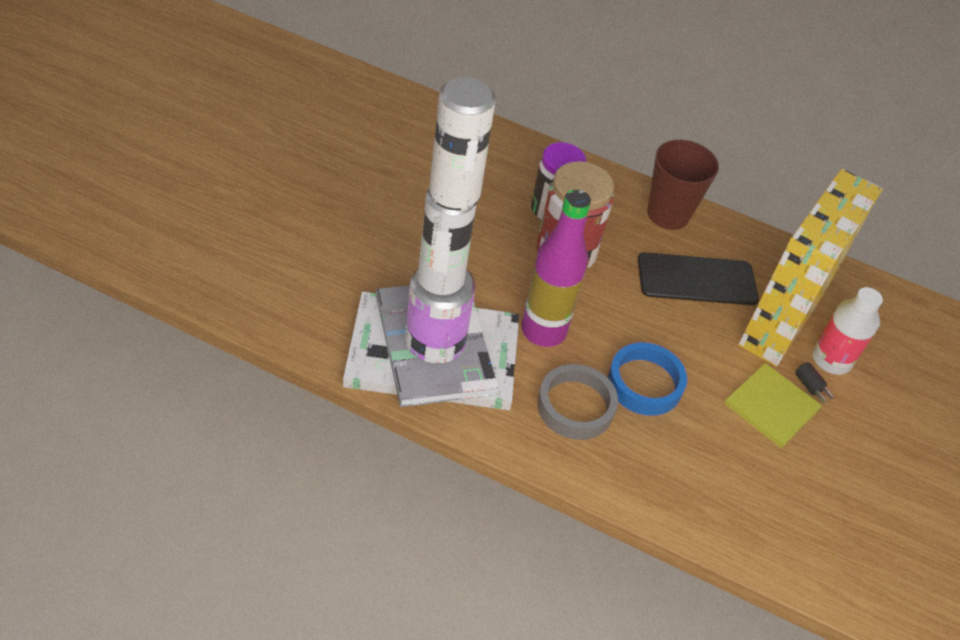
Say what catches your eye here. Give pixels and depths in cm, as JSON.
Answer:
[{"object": "can", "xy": [444, 248], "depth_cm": 110.6}]

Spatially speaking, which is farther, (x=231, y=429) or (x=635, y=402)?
(x=231, y=429)

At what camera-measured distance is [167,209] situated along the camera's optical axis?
4.583 feet

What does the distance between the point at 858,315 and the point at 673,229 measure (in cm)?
30.5

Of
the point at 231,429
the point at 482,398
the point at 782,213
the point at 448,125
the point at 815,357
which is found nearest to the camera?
the point at 448,125

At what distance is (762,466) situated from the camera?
4.080 ft

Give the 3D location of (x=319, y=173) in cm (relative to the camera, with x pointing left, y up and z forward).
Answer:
(22.7, 20.7, 147.4)

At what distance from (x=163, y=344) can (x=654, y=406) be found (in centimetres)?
118.1

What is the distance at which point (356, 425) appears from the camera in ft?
6.609

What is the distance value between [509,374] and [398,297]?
6.74 inches

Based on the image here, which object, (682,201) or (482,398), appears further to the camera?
(682,201)

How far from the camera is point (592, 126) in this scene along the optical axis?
267.1 cm

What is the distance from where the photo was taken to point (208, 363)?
2.067 metres

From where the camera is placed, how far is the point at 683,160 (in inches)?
57.96

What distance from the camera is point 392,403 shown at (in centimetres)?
124.0

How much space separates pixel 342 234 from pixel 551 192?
11.38 inches

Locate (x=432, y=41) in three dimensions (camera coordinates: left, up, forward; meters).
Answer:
(0.128, 0.753, 2.821)

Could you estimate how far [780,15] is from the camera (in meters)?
3.099
